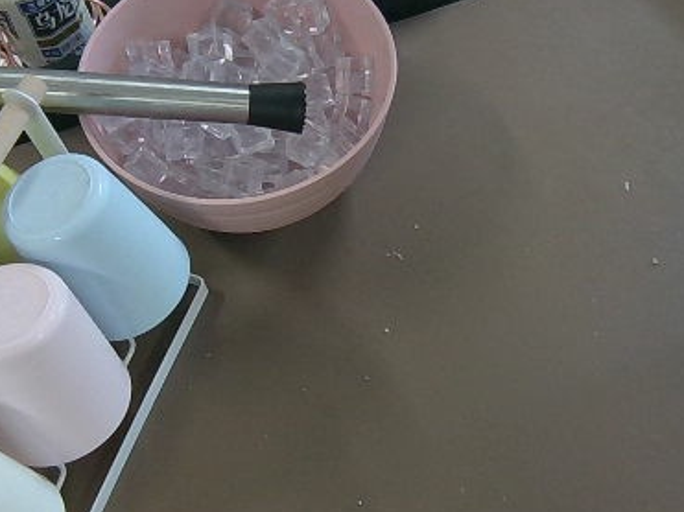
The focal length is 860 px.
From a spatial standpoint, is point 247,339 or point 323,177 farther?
point 247,339

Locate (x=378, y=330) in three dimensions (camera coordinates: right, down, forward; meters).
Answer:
(0.023, 0.047, 0.537)

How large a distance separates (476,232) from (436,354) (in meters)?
0.092

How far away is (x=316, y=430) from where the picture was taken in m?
0.507

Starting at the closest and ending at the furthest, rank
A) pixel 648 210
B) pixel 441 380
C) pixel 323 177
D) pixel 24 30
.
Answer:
pixel 323 177
pixel 441 380
pixel 648 210
pixel 24 30

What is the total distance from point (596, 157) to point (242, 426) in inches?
11.87

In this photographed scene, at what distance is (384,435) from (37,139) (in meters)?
0.254

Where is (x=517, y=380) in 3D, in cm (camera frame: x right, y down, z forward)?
(10.6, 7.5, 51.7)

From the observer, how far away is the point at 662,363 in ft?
1.698

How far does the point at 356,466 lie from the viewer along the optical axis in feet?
1.624

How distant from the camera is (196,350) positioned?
1.762ft

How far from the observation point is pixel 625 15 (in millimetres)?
656

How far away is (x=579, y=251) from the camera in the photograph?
0.558m

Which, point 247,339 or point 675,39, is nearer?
point 247,339

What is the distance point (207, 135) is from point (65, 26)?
174mm

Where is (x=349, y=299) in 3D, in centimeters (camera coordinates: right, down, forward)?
(0.5, 2.8, 55.0)

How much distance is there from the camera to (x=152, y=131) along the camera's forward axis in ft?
1.796

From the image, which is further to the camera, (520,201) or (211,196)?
(520,201)

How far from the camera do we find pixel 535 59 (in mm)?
640

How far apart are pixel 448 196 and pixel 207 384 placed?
0.672ft

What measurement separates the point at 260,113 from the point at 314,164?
0.050m

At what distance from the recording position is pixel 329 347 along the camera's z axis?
534mm

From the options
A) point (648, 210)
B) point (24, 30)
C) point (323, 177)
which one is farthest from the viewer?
point (24, 30)
